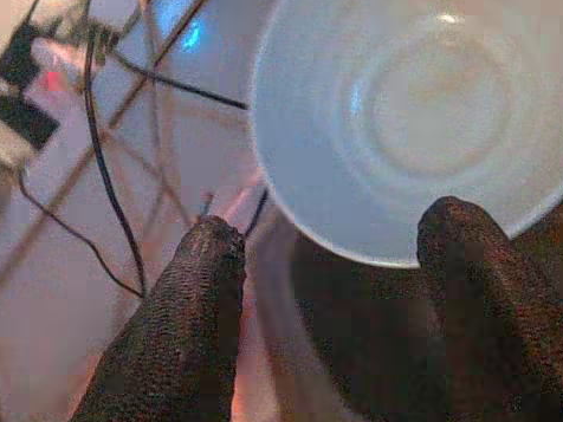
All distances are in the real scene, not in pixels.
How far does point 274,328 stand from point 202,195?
242mm

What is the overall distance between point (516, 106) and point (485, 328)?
0.176 metres

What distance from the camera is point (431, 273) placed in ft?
0.318

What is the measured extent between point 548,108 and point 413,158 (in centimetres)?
7.0

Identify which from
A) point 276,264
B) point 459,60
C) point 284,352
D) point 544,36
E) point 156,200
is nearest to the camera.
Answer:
point 544,36

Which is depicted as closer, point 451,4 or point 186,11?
point 451,4

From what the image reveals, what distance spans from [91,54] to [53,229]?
202mm

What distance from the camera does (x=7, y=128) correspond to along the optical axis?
0.583 meters

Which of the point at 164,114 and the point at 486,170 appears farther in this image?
the point at 164,114

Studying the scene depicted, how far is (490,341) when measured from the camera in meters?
0.070

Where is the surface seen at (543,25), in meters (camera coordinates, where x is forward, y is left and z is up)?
(0.199, -0.113, 0.080)

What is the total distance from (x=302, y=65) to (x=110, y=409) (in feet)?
0.772

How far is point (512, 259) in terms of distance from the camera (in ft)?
0.244

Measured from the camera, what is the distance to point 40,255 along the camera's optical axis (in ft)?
1.833

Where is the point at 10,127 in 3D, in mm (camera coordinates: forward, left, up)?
(582, 326, 101)

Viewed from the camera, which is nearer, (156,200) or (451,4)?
(451,4)

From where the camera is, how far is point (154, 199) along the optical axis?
0.562 m

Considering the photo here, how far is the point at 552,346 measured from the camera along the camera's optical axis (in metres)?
0.061

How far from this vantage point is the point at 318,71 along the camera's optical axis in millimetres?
269

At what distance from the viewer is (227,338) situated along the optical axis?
80mm

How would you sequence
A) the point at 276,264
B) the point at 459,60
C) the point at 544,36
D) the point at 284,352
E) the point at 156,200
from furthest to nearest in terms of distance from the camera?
1. the point at 156,200
2. the point at 276,264
3. the point at 284,352
4. the point at 459,60
5. the point at 544,36

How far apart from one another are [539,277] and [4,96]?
64.3 centimetres

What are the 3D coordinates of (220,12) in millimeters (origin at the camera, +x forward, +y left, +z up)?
(531, 68, 221)
